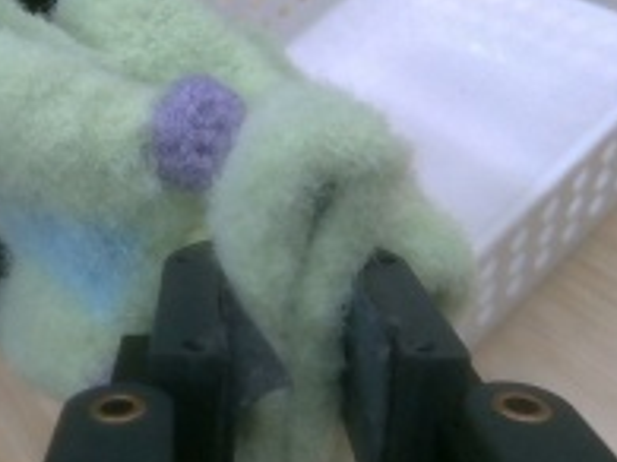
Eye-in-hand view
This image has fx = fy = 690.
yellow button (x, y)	not in frame
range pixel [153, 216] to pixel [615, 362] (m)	0.217
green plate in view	no
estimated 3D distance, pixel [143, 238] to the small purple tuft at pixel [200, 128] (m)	0.017
